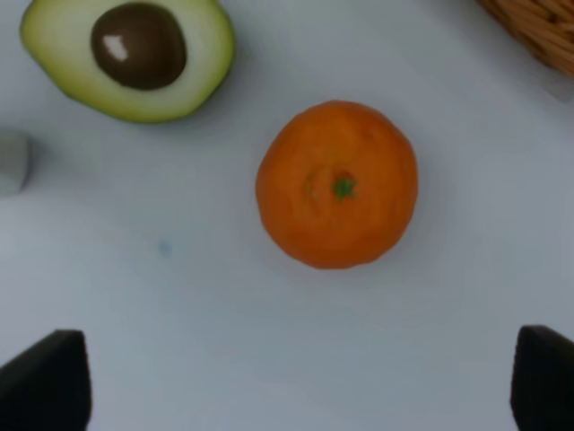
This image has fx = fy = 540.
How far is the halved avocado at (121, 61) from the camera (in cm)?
22.5
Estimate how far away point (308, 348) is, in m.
0.285
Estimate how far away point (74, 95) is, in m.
0.233
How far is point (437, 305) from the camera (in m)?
0.296
